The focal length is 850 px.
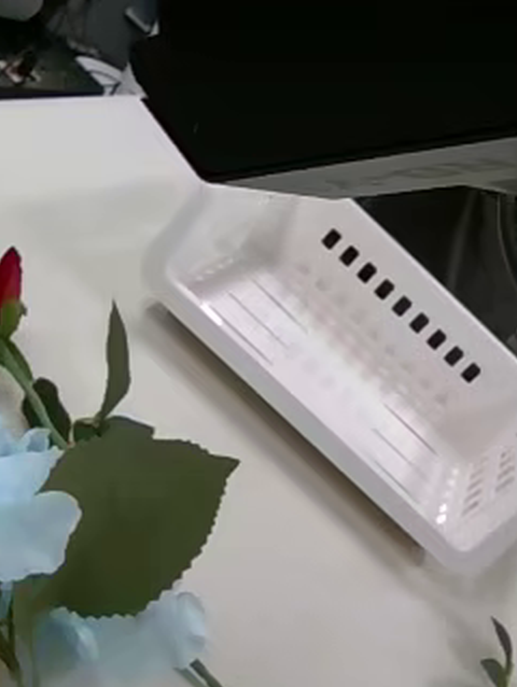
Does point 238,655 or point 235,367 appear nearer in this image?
point 238,655

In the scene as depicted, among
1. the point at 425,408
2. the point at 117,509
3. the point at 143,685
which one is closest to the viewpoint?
the point at 117,509

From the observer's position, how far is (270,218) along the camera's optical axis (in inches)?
33.60

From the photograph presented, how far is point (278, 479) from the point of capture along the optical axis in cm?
62.6

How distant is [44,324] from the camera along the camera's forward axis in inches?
22.89

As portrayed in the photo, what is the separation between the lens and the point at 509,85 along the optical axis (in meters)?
0.070

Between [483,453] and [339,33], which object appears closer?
[339,33]

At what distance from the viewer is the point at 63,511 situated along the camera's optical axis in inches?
12.10

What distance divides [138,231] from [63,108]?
0.172 meters

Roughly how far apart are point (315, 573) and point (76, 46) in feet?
8.021

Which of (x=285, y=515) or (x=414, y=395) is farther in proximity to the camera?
(x=414, y=395)

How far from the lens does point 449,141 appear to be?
0.075 meters

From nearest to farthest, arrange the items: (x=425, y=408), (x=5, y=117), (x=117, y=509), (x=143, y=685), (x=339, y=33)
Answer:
(x=339, y=33), (x=117, y=509), (x=143, y=685), (x=5, y=117), (x=425, y=408)

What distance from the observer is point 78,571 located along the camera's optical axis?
35.2cm

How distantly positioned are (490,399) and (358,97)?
81.3cm

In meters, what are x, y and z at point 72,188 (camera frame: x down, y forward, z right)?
(-0.131, 0.744, -0.157)

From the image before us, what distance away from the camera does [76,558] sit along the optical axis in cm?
34.8

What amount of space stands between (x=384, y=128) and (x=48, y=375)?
0.488 m

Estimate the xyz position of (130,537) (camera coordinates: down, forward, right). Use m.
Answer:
(0.080, 0.349, -0.052)

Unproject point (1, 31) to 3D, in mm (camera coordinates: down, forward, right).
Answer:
(-824, 2346, -674)

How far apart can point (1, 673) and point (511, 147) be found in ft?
1.182

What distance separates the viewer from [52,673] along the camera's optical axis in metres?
0.391

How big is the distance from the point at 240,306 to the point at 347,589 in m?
0.287
